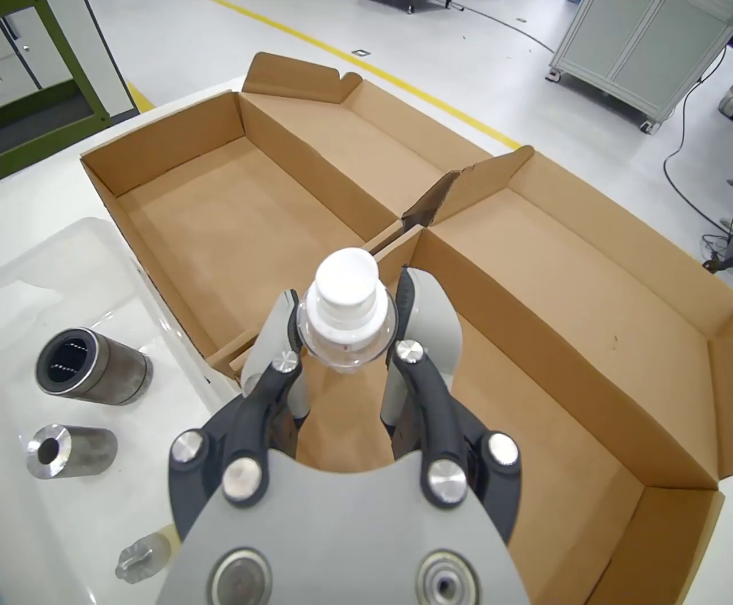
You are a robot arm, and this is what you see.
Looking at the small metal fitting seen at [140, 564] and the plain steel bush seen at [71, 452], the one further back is the plain steel bush.
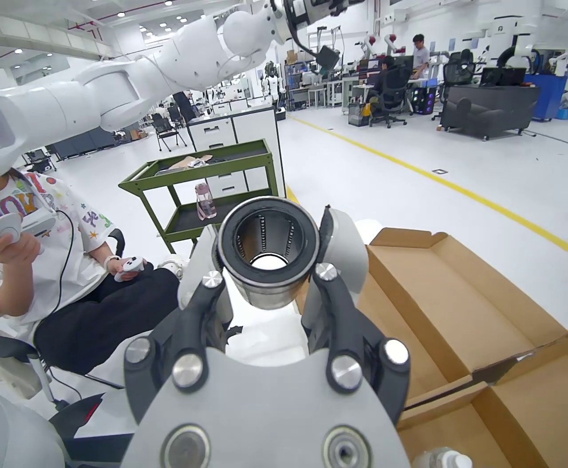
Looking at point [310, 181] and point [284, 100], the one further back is point [284, 100].
